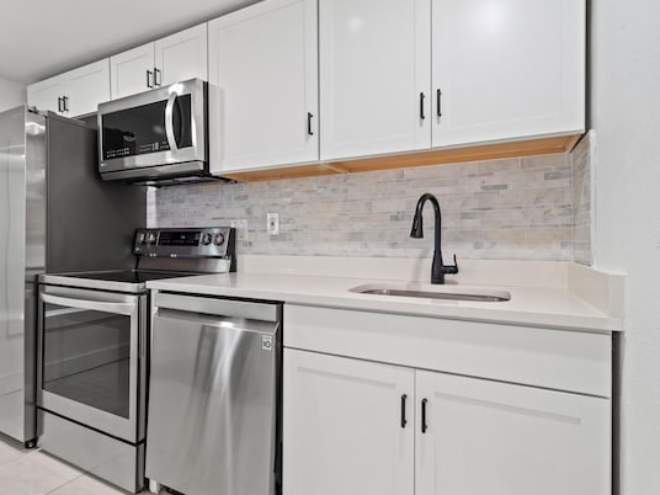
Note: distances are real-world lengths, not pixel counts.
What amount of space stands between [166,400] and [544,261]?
1.61 metres

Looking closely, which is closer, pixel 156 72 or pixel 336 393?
pixel 336 393

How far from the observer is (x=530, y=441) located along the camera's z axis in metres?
1.06

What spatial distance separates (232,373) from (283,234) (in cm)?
90

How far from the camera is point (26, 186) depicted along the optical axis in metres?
1.92

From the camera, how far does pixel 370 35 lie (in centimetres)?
157

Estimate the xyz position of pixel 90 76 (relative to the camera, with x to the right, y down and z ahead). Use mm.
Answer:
(-1452, -1033, 2304)

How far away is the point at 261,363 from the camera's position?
1387 millimetres

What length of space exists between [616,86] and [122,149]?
2144 mm

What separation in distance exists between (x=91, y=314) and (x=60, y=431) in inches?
25.1

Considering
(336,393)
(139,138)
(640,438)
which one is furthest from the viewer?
(139,138)

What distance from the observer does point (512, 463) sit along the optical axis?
1.08 metres

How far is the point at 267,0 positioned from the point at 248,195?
3.16ft

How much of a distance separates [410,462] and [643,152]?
3.24ft

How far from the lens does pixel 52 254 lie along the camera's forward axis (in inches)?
78.2

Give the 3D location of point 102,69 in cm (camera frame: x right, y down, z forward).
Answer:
(-135, -105, 226)

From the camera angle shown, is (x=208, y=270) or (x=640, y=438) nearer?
(x=640, y=438)

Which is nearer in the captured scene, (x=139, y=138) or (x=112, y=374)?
(x=112, y=374)

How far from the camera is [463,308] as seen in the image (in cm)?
110

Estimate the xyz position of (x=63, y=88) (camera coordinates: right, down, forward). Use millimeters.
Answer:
(-1705, -1019, 2421)

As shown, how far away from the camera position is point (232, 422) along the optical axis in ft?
4.68

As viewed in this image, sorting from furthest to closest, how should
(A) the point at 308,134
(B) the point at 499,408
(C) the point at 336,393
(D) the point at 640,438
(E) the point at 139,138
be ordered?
1. (E) the point at 139,138
2. (A) the point at 308,134
3. (C) the point at 336,393
4. (B) the point at 499,408
5. (D) the point at 640,438

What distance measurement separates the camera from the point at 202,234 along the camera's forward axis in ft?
7.44
